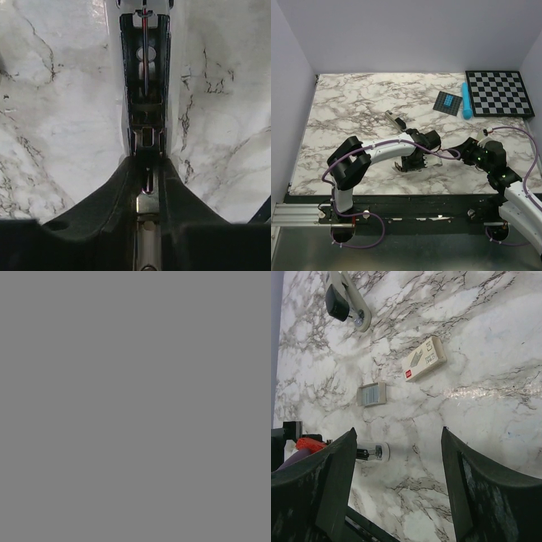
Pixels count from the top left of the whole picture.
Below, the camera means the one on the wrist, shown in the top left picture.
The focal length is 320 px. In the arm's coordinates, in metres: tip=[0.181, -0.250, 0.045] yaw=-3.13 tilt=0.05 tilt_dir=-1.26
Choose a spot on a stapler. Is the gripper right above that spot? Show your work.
Stapler: at (145, 44)
Spot straight below the gripper: (148, 162)
Error right in the picture ≈ 0.001 m
Error up in the picture ≈ 0.059 m
Picture right, in the arm's axes = (cos(yaw), sin(yaw)) = (cos(-3.13), sin(-3.13)) = (-1.000, -0.012)
Picture up, in the arm's axes = (-sin(yaw), cos(yaw)) = (0.012, -1.000)
Move = error right * picture right + error up * picture up = 0.001 * (-1.000, -0.012) + 0.059 * (0.012, -1.000) = (0.000, -0.059) m
New position = tip + move = (0.181, -0.250) + (0.000, -0.059) = (0.181, -0.309) m
Distance to move = sqrt(0.000^2 + (-0.059)^2) = 0.059 m
Lined up (within 0.02 m)? 0.059 >= 0.02, so no
